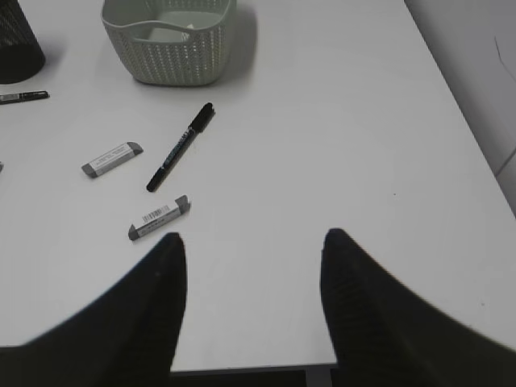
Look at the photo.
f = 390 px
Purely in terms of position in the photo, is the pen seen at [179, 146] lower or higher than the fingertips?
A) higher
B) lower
A
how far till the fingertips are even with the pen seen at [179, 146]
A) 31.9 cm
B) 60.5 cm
A
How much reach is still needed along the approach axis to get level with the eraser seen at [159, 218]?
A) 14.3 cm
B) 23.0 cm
B
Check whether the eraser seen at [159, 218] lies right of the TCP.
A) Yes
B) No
B
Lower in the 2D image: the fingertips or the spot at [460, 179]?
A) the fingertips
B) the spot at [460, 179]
A
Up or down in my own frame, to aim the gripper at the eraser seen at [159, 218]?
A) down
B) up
A
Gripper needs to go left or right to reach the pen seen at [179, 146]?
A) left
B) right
A
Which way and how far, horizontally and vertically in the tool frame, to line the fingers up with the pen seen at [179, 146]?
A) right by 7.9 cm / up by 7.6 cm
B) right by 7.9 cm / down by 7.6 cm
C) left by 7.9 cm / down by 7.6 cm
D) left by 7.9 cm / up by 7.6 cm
C
